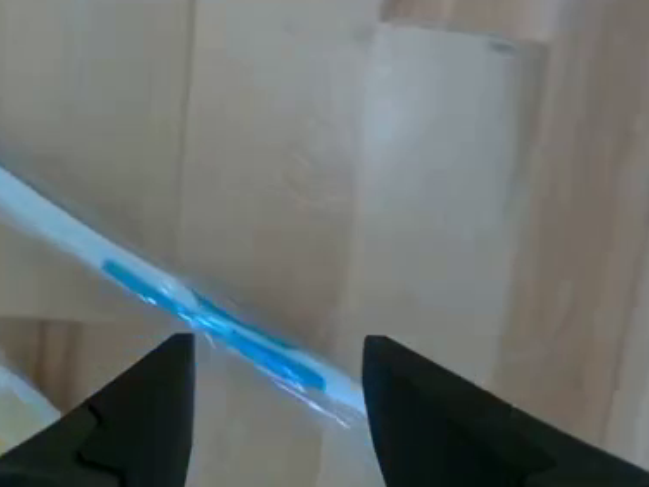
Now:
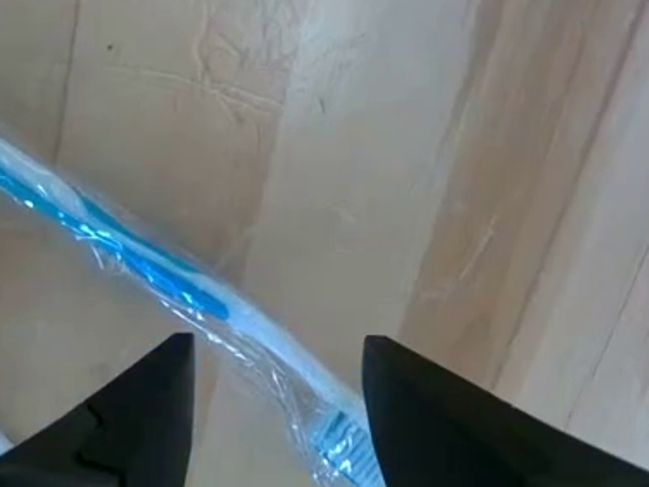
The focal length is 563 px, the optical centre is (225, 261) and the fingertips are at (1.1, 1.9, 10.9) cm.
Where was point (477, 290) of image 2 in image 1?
[564, 355]
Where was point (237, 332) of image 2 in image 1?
[334, 400]
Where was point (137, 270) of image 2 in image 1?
[244, 351]
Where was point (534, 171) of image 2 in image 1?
[600, 237]
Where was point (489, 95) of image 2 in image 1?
[541, 172]
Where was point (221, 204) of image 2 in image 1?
[311, 289]
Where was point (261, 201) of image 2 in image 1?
[346, 283]
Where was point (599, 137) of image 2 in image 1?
out of view
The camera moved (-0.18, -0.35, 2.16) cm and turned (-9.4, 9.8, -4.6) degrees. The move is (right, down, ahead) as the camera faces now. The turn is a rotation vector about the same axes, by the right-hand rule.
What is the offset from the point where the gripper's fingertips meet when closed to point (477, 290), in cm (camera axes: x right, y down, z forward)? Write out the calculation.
Same point in image 1: (564, 355)
Lens distortion: small
Corrected for the turn = (564, 355) rotated by (9.4, -9.8, 4.6) degrees = (436, 279)
Disparity in x = 436 - 477 = -41 px
Pixels from centre = 436 - 225 = 211 px
Depth = (focal length · move right - pixels from centre · move ahead) / disparity = (563 · (-0.18) - 211 · 2.16) / (-41) = (-101.34 - 455.76) / (-41) = -557.1 / (-41) = 13.6 cm
Right of the camera = (x - centre x) · depth / focal length = (477 - 225) · 13.6 / 563 = 6.1 cm
Down from the camera = (y - centre y) · depth / focal length = (290 - 261) · 13.6 / 563 = 0.7 cm
Offset = (right, down, depth) - fingertips = (6.1, 0.7, 13.6) - (1.1, 1.9, 10.9) = (5.0, -1.2, 2.7) cm
Between the fingers? no
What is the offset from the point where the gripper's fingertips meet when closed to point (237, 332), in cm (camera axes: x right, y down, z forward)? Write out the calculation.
Same point in image 1: (334, 400)
Lens distortion: small
Corrected for the turn = (334, 400) rotated by (9.4, -9.8, 4.6) degrees = (227, 308)
Disparity in y = 308 - 332 = -24 px
Pixels from centre = 308 - 261 = 47 px
Depth = (focal length · move down - pixels from centre · move ahead) / disparity = (563 · (-0.35) - 47 · 2.16) / (-24) = (-197.05 - 101.52) / (-24) = -298.57 / (-24) = 12.4 cm
Right of the camera = (x - centre x) · depth / focal length = (237 - 225) · 12.4 / 563 = 0.3 cm
Down from the camera = (y - centre y) · depth / focal length = (332 - 261) · 12.4 / 563 = 1.6 cm
Offset = (right, down, depth) - fingertips = (0.3, 1.6, 12.4) - (1.1, 1.9, 10.9) = (-0.8, -0.3, 1.5) cm
Between the fingers? no
